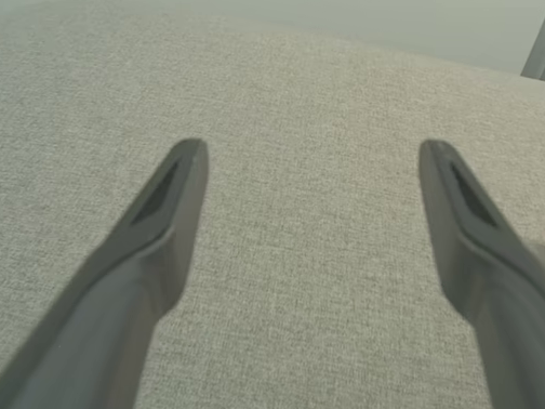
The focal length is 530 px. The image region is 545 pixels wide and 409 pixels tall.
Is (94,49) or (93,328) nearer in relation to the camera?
(93,328)

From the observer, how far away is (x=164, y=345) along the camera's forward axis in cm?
21.9

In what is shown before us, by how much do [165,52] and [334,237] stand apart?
205 mm

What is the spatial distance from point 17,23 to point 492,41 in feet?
1.97

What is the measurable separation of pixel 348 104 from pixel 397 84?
56 mm

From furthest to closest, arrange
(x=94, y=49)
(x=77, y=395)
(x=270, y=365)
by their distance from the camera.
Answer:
(x=94, y=49) > (x=270, y=365) > (x=77, y=395)

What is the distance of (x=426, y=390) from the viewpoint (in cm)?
22.1

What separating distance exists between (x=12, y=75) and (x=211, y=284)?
210 millimetres

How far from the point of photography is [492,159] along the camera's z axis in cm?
33.4

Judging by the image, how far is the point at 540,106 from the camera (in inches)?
15.76

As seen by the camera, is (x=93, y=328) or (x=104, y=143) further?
(x=104, y=143)

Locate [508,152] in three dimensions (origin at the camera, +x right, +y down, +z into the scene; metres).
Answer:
(0.158, -0.034, 0.342)

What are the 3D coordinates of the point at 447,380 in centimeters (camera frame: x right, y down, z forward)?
(7.2, 7.2, 22.4)

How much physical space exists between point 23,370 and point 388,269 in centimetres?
20.9

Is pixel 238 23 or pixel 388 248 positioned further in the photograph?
pixel 238 23

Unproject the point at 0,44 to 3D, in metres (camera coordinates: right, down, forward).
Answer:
(-0.193, -0.113, 0.370)

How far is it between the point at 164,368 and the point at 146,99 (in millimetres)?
181

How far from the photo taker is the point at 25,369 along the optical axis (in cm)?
6.8

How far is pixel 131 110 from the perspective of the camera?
1.064 ft

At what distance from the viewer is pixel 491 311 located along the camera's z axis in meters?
0.08

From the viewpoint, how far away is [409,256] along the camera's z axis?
0.873 feet

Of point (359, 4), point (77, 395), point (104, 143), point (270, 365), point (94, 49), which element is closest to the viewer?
point (77, 395)

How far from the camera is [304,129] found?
333 millimetres
